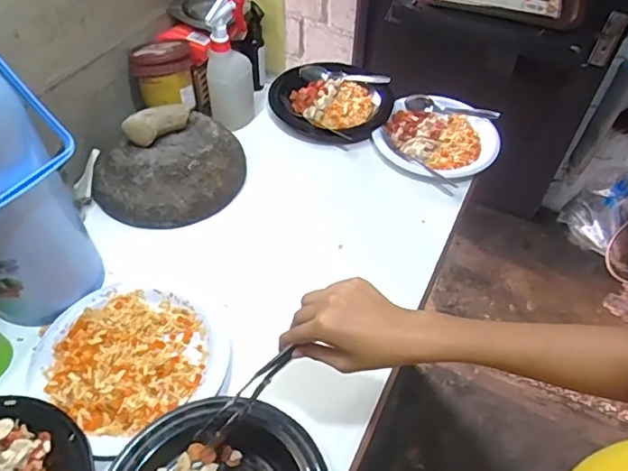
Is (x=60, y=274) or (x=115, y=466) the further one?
(x=60, y=274)

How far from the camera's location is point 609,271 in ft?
5.675

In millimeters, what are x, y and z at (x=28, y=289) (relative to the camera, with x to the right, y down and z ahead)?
(-332, 63, 630)

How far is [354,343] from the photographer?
44.7cm

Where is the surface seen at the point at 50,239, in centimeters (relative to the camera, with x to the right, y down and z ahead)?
(-30.8, 0.5, 63.4)

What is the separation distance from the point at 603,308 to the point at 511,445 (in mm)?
634

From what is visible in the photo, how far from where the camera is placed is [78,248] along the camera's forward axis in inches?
26.86

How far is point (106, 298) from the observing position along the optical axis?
689mm

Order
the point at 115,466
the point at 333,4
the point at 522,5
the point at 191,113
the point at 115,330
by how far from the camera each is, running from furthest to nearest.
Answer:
the point at 333,4 > the point at 522,5 > the point at 191,113 > the point at 115,330 > the point at 115,466

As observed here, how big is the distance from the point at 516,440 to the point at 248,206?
1.050m

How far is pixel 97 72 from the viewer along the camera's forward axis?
793 mm

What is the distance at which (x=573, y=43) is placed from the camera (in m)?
1.196

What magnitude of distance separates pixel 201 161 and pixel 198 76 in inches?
7.03

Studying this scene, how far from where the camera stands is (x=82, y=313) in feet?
2.201

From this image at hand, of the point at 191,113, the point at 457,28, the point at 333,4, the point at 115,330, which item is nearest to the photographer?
the point at 115,330

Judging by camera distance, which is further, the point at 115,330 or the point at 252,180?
the point at 252,180

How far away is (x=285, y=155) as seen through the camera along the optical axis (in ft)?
2.951

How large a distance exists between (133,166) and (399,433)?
102.4cm

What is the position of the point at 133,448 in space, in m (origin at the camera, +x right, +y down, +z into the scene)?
(-0.186, 0.222, 0.555)

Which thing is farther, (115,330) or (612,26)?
(612,26)

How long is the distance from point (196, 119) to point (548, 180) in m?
1.483

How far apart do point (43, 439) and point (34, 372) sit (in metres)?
0.089

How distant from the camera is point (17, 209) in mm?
575
